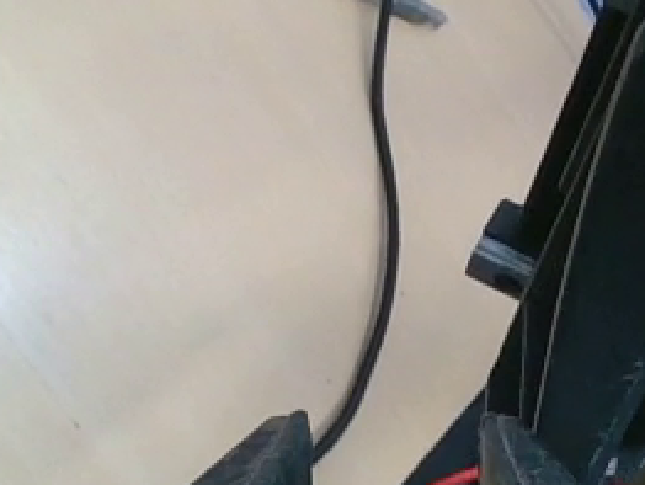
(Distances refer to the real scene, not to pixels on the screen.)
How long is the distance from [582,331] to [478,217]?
1.494 feet

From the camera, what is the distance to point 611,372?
14.0 centimetres

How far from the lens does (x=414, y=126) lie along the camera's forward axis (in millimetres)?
582

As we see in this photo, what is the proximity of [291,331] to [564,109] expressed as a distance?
1.001 ft

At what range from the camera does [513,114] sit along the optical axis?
0.666 metres

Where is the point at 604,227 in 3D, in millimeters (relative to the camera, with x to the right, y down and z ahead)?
(40, -2, 134)

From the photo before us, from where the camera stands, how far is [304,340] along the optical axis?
458 mm

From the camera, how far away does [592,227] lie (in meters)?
0.134

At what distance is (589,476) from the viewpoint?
0.473ft

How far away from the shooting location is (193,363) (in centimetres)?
41.3

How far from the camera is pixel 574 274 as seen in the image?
138 millimetres

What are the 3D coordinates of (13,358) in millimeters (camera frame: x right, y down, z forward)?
(-112, 43, 365)

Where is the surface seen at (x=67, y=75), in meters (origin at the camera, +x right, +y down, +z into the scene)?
(-0.108, -0.071, 0.434)

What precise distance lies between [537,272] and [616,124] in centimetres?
5.1

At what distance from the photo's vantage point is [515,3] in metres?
0.731
